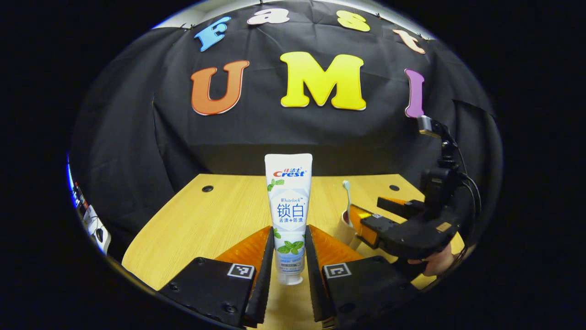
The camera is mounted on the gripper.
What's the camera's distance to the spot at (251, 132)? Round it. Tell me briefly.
About 55cm from the camera.
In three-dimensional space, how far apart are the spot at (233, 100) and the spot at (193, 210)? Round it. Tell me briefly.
approx 49cm
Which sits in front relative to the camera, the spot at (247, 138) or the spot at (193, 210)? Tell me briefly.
The spot at (193, 210).
